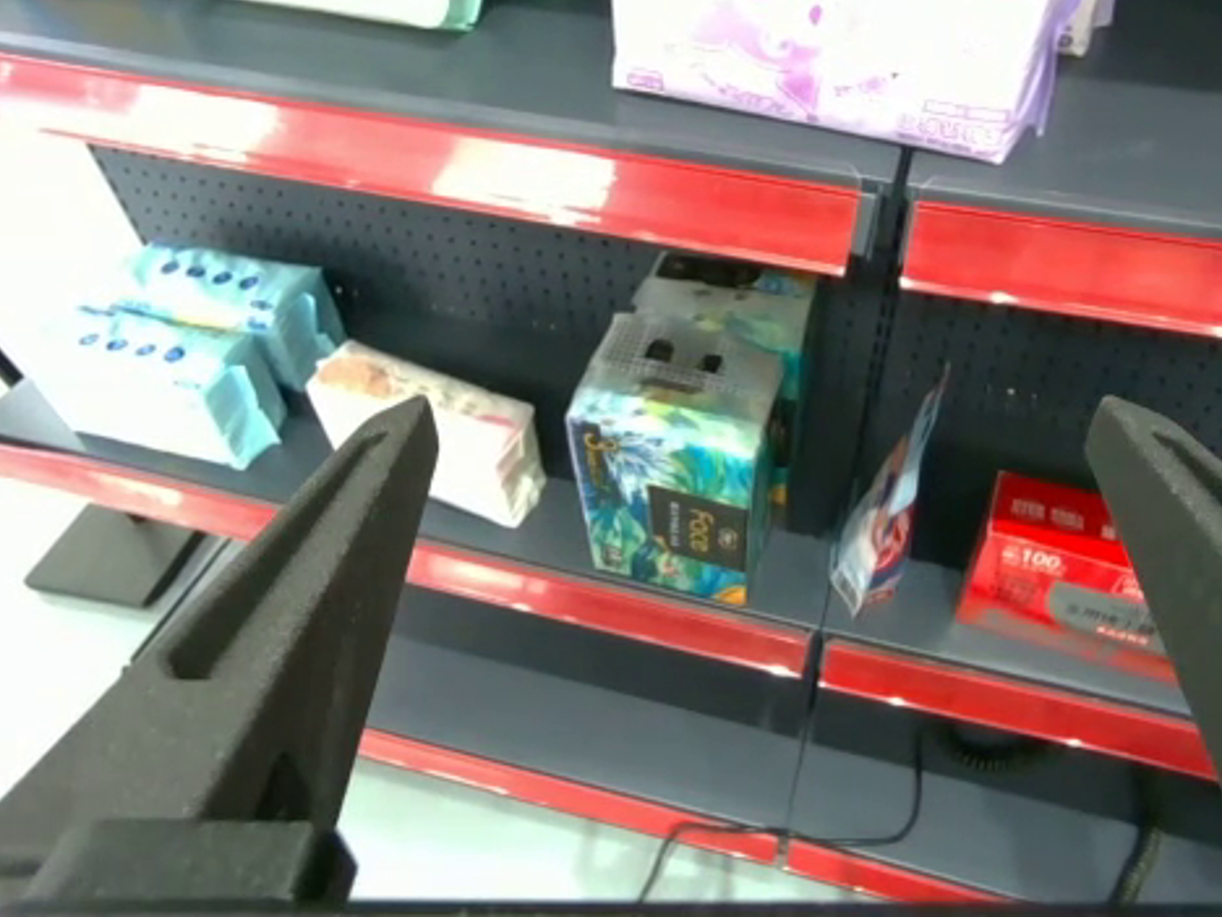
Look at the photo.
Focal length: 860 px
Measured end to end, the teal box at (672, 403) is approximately 20.7 centimetres.
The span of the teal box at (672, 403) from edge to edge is 13.4 centimetres.
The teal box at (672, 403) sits 56.8 centimetres from the camera.
